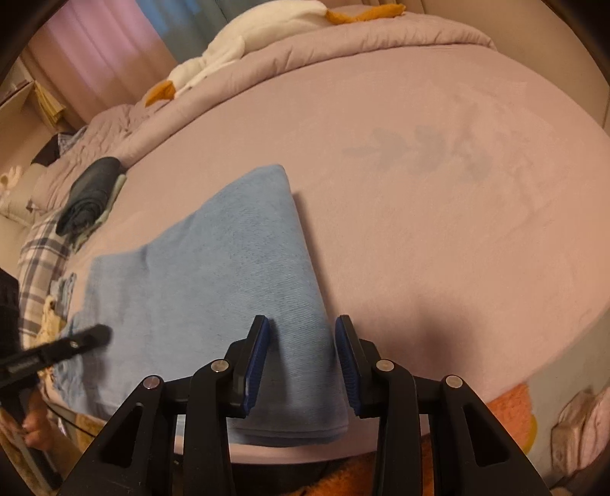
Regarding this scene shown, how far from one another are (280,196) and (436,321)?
12.5cm

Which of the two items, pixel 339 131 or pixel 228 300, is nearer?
pixel 228 300

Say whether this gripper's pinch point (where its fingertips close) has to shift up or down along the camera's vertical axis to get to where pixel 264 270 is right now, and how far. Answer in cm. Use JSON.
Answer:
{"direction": "up", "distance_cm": 3.2}

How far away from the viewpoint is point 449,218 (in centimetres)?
14.9

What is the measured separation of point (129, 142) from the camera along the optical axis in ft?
1.626

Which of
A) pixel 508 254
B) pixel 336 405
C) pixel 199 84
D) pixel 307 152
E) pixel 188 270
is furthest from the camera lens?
pixel 199 84

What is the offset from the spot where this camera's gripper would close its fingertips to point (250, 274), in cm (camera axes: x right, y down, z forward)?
(-3.2, -3.0, 0.3)

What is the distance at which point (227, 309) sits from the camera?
139 millimetres

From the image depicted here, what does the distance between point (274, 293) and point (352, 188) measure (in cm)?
12.0

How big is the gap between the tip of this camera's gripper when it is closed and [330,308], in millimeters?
27

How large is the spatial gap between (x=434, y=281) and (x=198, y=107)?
2.107ft

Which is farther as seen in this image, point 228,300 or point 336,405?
point 228,300

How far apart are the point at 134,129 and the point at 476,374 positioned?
1.128 meters

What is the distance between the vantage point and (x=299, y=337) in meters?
0.112

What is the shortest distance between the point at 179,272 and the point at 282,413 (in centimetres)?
13.7

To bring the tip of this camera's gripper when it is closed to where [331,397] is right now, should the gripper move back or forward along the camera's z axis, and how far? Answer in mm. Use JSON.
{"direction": "back", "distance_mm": 31}

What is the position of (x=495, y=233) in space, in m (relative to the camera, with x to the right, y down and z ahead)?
(0.138, -0.021, 0.130)

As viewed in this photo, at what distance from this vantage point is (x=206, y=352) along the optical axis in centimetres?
13.9

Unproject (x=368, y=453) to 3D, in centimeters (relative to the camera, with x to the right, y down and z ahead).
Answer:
(3.7, 11.2, 10.1)

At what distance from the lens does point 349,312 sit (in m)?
0.145

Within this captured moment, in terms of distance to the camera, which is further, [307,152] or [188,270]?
[307,152]

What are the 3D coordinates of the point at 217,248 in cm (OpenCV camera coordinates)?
(-5.9, -0.9, 15.3)

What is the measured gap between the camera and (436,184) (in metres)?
0.165

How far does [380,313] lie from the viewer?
0.138 metres

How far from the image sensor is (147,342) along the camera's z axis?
0.548 feet

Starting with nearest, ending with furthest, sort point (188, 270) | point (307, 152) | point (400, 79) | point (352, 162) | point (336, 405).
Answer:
point (336, 405) → point (188, 270) → point (352, 162) → point (307, 152) → point (400, 79)

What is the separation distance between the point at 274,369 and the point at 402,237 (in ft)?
0.391
